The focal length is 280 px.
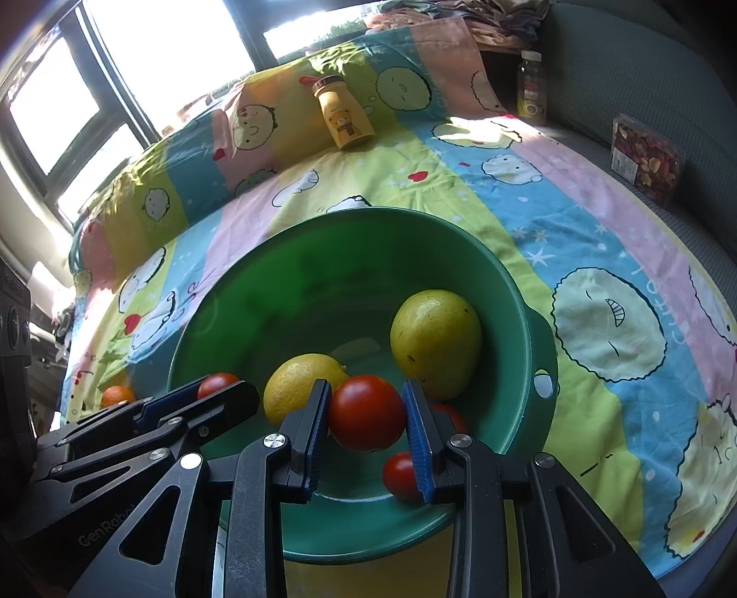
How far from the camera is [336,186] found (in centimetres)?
35.9

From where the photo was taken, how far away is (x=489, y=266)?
135 millimetres

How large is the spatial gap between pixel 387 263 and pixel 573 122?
20.83 inches

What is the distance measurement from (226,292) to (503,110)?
0.618m

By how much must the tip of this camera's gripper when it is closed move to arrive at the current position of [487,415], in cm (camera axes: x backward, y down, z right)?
(-0.7, 1.8, 6.4)

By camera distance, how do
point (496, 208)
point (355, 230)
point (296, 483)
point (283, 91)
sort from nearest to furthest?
point (296, 483) < point (355, 230) < point (496, 208) < point (283, 91)

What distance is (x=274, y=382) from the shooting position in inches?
6.33

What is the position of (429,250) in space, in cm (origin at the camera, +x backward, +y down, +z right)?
(-17.8, -4.1, 4.1)

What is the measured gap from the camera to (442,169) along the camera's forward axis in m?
0.323

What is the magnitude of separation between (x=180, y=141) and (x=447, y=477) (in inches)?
27.23

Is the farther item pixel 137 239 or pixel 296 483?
pixel 137 239

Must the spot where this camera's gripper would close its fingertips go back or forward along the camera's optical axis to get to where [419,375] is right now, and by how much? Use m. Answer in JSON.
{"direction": "forward", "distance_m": 0.022}

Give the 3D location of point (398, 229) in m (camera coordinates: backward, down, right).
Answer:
(-0.184, -0.057, 0.022)

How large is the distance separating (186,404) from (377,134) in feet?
1.638

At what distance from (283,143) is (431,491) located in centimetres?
56.1

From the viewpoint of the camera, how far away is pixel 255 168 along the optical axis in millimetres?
471

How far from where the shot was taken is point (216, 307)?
18.8 cm

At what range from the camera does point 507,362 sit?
4.99 inches

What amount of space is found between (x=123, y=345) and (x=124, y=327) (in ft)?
0.136

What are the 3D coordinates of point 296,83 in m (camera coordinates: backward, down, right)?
(-0.394, -0.440, -0.133)

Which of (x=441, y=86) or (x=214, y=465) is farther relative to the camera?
(x=441, y=86)

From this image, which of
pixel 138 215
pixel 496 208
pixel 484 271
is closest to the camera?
pixel 484 271

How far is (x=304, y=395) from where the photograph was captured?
0.149 m

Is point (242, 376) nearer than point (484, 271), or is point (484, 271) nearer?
point (484, 271)

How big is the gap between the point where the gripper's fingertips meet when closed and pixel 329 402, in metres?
0.025

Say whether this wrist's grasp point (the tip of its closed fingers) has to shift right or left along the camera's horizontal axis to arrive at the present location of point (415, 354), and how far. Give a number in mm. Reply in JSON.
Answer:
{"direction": "right", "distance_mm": 25}

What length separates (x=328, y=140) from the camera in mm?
457
